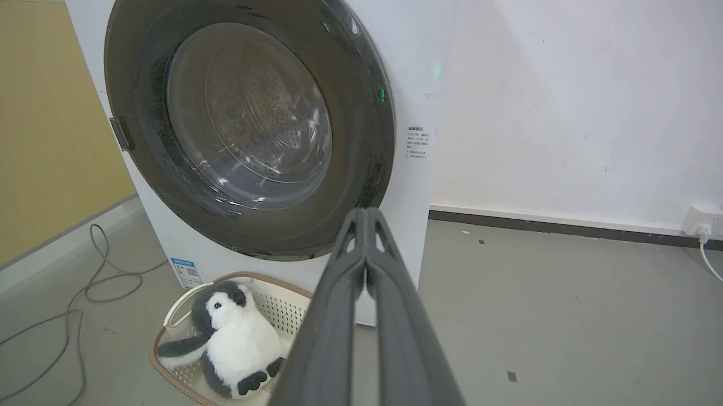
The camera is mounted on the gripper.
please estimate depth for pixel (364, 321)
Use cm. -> 65.3
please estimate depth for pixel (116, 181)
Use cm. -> 104.2
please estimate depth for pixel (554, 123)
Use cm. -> 79.6
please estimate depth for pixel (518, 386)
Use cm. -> 54.6
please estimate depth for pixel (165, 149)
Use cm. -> 49.7
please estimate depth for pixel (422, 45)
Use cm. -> 34.0
